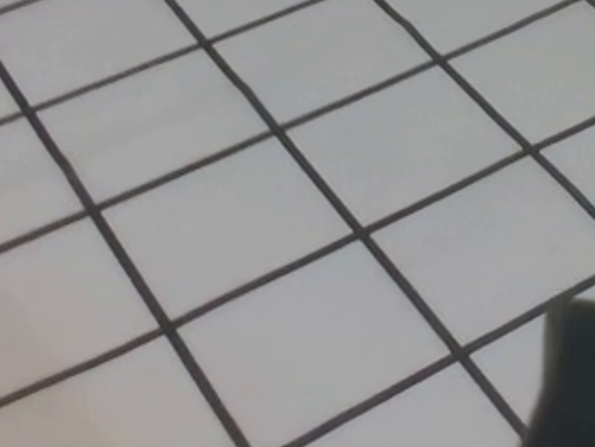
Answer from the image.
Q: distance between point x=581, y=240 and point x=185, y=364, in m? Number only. 0.091
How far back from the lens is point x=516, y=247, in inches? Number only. 11.3
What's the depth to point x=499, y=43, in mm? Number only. 332
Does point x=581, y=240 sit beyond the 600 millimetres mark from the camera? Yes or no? no
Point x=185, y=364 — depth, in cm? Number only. 27.2
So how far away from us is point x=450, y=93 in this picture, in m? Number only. 0.321
